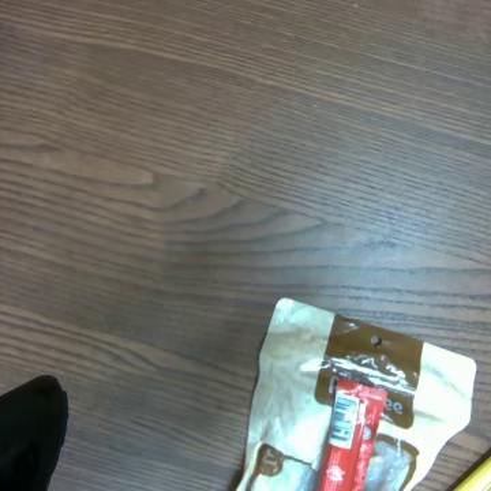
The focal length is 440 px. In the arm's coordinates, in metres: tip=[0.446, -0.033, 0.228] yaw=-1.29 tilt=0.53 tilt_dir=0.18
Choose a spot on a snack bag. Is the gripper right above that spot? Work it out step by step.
Snack bag: pixel (323, 348)
Where the gripper would land: (278, 314)
Offset right in the image: about 0.032 m
Offset up in the image: about -0.023 m
Image right, in the arm's axes = (cos(yaw), sin(yaw)) = (cos(-1.29), sin(-1.29)) = (0.277, -0.961)
Image up, in the arm's axes = (-sin(yaw), cos(yaw)) = (0.961, 0.277)
Move = offset right * image right + offset up * image up = 0.032 * (0.277, -0.961) + (-0.023) * (0.961, 0.277) = (-0.013, -0.037) m
Target = tip + move = (0.446, -0.033) + (-0.013, -0.037) = (0.433, -0.070) m
Distance to move = sqrt((-0.013)^2 + (-0.037)^2) = 0.039 m
Lined up (within 0.02 m)? 0.039 >= 0.02, so no
